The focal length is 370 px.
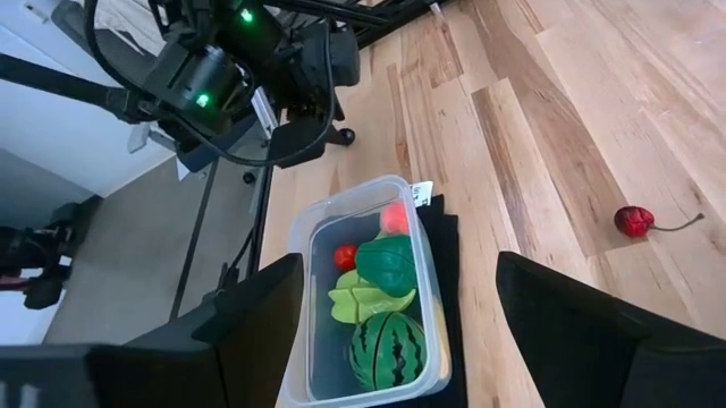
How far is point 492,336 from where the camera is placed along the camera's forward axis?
0.285 m

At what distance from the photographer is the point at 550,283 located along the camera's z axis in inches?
3.23

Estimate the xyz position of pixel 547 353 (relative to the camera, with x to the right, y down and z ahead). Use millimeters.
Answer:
(39, 33, 82)

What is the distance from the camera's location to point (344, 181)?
18.33 inches

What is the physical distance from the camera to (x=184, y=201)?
2481 millimetres

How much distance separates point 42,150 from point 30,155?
0.444 feet

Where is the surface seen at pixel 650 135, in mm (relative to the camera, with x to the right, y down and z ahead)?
(228, -57, 298)

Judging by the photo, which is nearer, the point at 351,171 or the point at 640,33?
the point at 640,33

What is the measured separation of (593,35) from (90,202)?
407.7 cm

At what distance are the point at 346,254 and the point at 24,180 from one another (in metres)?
3.850

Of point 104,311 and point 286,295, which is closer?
point 286,295

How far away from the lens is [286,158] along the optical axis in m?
0.340

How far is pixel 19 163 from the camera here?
284.8 cm

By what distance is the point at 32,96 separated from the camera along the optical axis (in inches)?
93.72

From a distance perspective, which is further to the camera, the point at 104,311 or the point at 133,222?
the point at 133,222

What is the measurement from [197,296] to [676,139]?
201.4cm

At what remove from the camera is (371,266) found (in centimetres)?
28.3

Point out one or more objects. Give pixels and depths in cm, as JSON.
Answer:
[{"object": "tupperware", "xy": [363, 296], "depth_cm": 30.3}, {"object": "red cherry", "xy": [634, 221], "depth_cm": 26.1}]
